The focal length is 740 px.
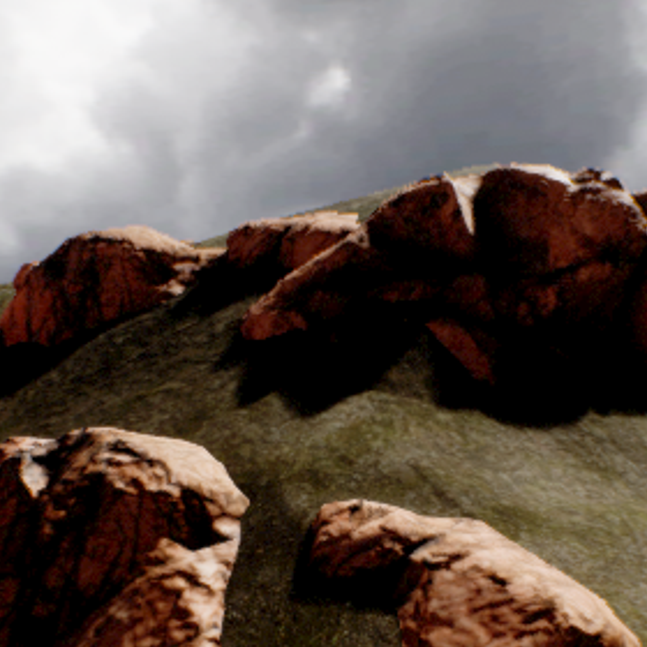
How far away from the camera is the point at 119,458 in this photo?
12.1 m

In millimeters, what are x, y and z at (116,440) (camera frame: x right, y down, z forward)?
(-3463, 2045, 12443)

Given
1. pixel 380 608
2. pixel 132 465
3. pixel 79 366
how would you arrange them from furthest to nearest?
pixel 79 366, pixel 132 465, pixel 380 608

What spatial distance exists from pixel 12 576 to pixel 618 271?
14.0 meters

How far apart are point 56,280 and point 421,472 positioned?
1679cm

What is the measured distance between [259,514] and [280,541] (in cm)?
83

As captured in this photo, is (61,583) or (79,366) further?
(79,366)

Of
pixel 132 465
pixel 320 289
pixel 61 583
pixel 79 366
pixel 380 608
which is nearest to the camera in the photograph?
pixel 380 608

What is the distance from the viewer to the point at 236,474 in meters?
12.7

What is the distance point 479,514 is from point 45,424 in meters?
12.0

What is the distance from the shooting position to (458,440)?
1311 cm

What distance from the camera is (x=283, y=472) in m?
12.4

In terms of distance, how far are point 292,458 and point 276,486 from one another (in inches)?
33.0

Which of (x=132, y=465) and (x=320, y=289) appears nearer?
(x=132, y=465)

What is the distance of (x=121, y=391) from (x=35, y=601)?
8.05m

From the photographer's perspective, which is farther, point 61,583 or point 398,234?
point 398,234

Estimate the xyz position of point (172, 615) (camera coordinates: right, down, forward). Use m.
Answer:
(-2.13, 4.14, 9.92)

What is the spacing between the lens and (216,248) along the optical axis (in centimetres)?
2725

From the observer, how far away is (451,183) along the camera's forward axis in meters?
17.9

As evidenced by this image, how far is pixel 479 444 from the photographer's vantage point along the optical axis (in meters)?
13.0

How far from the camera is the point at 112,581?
10.8m

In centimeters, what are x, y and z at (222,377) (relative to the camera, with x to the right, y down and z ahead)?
(-219, 132, 1645)

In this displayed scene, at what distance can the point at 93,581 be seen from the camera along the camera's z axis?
10.8m
